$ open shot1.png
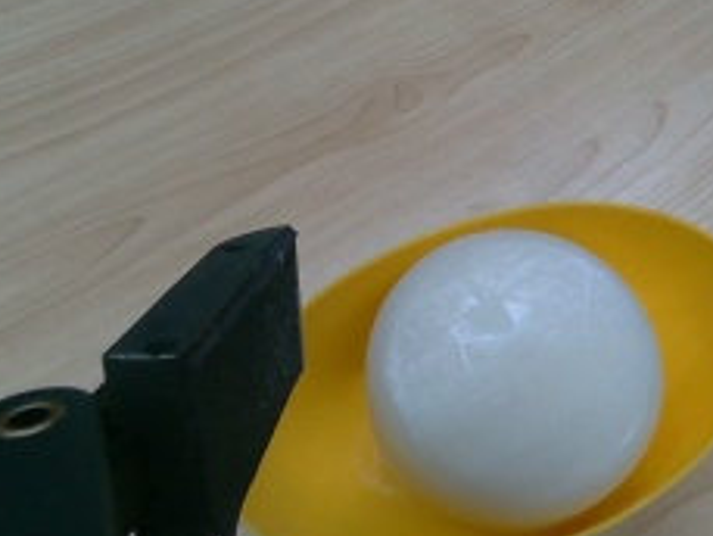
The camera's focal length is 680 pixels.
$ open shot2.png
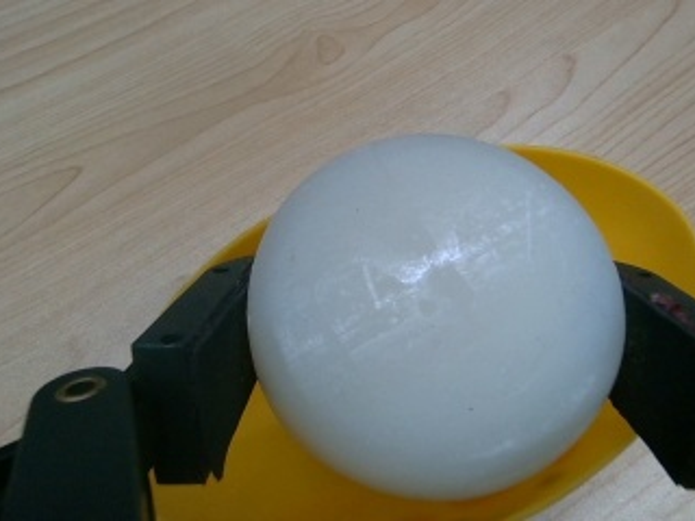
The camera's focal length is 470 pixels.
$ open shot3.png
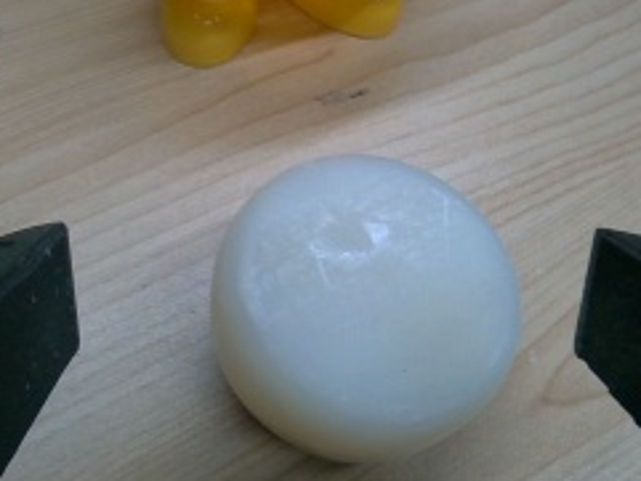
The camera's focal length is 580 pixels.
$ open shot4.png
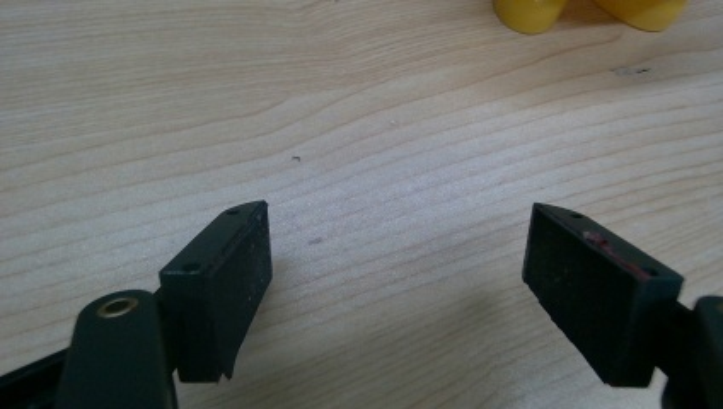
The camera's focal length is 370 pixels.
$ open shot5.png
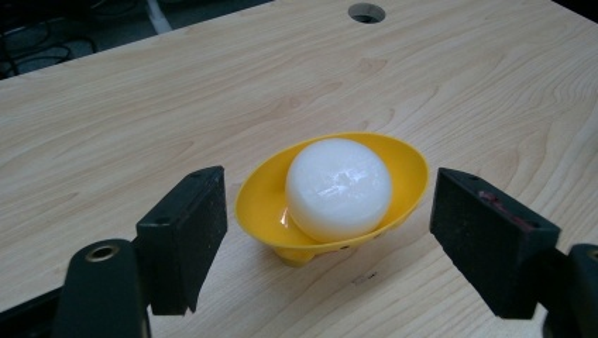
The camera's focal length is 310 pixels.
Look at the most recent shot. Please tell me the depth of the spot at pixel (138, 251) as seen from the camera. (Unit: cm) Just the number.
6.6
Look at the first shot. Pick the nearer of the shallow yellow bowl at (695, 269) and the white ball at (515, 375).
white ball
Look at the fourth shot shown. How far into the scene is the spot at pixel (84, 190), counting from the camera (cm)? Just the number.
11.4
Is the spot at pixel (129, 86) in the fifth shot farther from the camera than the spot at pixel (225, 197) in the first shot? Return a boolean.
true
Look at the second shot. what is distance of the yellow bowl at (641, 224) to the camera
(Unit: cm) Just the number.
10.5
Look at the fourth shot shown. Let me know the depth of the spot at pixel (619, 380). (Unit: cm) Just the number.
6.9
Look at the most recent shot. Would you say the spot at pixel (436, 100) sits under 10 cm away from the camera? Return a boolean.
false
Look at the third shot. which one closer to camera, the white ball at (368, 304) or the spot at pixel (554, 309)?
white ball at (368, 304)
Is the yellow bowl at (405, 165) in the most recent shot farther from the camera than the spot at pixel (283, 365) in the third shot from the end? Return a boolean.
true
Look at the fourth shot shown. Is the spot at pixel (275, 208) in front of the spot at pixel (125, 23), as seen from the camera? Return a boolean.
true
